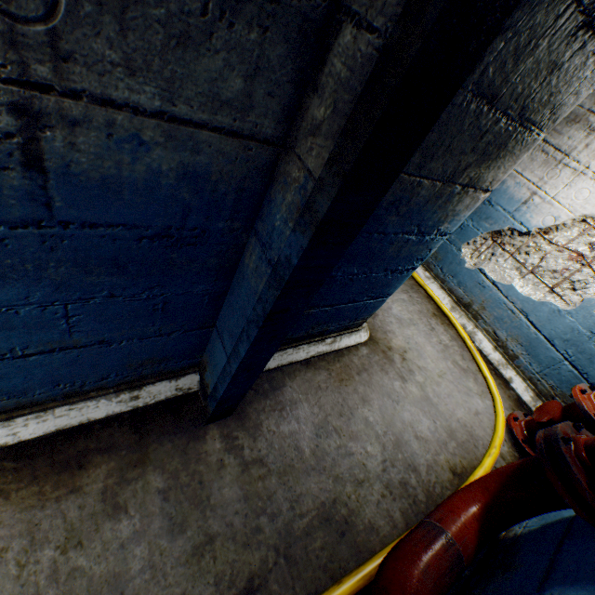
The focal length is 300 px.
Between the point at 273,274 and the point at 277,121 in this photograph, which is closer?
the point at 277,121

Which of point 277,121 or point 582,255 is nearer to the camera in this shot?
point 277,121

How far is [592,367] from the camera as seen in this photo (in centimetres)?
288

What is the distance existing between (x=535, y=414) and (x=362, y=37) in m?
3.40

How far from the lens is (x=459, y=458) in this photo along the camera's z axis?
2451mm

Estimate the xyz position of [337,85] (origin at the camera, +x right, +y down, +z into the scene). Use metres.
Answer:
(0.10, -0.51, 0.72)

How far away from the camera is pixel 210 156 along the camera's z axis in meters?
0.84

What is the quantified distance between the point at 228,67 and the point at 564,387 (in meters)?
4.04

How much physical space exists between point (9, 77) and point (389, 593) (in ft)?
7.06

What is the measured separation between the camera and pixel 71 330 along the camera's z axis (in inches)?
44.2

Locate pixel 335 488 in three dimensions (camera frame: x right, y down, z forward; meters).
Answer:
(0.24, 1.22, 1.89)

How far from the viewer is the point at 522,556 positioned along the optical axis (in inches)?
65.6

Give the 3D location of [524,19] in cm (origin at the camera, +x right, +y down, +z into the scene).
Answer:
(72, -88, 94)

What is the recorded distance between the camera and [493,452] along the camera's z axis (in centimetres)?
256

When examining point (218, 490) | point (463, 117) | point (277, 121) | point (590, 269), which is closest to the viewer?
point (277, 121)

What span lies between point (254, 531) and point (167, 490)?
506 mm

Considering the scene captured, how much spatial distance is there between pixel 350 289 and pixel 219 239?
110 cm

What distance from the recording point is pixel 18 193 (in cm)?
70

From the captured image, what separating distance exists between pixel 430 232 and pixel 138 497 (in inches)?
85.7

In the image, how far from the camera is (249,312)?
4.03ft

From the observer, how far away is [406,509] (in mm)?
1999

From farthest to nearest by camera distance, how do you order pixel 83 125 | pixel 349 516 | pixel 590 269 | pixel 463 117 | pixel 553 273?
pixel 553 273 > pixel 590 269 > pixel 349 516 > pixel 463 117 > pixel 83 125
